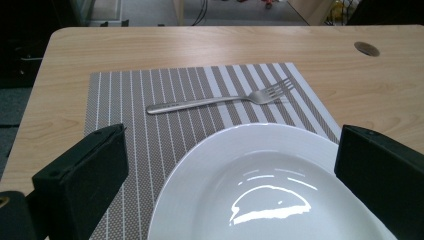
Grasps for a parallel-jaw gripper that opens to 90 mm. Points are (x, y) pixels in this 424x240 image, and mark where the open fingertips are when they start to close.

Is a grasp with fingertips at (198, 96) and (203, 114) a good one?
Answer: Yes

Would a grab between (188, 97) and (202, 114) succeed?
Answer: Yes

